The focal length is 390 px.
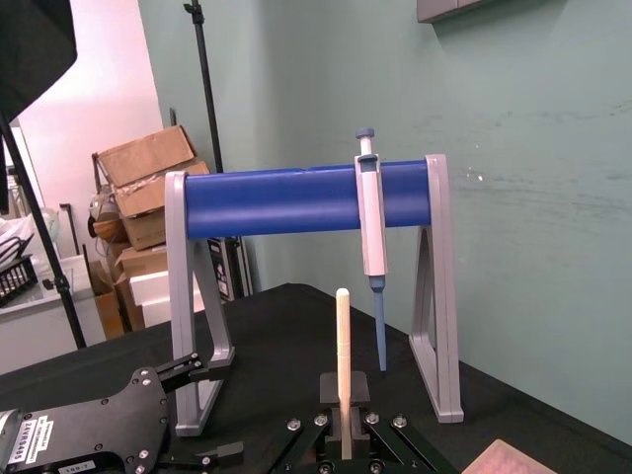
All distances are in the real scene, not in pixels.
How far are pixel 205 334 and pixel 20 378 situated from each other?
10.19 inches

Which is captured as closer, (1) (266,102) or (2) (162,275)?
(1) (266,102)

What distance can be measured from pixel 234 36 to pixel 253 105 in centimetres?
25.5

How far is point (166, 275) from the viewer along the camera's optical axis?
1.597 metres

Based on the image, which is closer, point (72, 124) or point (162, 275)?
point (162, 275)

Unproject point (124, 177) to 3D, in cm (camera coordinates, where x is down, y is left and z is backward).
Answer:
(-27.0, 79.7, -158.1)

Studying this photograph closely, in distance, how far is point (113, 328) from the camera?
2.002 meters

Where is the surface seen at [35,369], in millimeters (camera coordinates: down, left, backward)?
(185, 416, -563)

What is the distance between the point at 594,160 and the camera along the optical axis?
57.1 cm

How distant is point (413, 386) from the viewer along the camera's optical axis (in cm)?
47.3

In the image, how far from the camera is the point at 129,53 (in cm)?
220.2

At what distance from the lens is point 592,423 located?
66.7 cm

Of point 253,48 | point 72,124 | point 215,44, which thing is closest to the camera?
point 253,48

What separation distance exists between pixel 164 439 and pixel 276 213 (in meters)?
0.226

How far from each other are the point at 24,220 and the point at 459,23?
1229mm

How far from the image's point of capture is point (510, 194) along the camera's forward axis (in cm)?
68.9

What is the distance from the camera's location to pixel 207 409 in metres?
0.439

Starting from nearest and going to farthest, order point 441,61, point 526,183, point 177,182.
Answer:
point 177,182 < point 526,183 < point 441,61

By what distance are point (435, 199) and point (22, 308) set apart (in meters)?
1.064

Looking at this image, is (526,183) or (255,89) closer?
(526,183)

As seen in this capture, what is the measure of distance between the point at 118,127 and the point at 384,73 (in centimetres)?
193.7

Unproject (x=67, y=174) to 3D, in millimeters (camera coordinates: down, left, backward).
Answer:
(-387, 1414, -2161)

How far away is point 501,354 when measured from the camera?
78.5 cm
